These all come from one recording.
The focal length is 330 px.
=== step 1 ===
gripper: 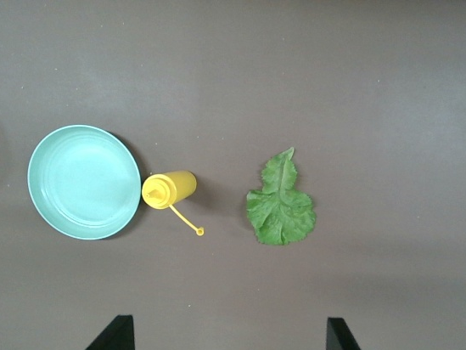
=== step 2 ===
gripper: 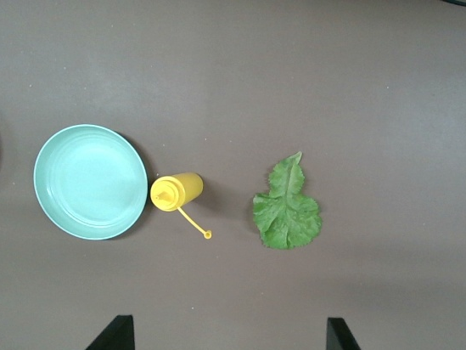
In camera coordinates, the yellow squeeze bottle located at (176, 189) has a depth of 43 cm.
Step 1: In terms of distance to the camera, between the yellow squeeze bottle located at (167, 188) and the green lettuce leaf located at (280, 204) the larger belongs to the green lettuce leaf.
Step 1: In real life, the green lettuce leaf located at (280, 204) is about 14 cm long.
